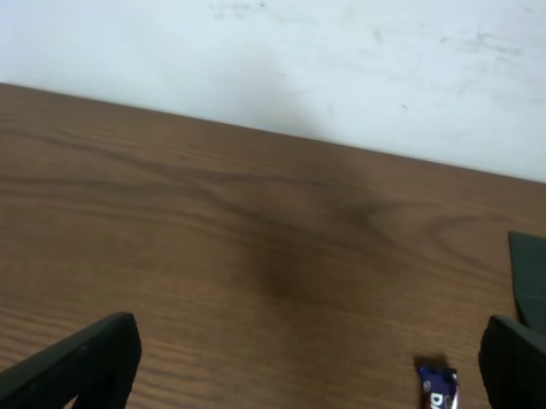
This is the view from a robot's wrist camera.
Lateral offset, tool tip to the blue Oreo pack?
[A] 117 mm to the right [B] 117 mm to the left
[A] 117 mm to the right
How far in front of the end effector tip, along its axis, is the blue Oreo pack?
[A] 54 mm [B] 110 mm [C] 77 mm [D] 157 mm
[D] 157 mm
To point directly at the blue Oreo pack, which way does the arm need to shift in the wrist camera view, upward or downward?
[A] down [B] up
[A] down
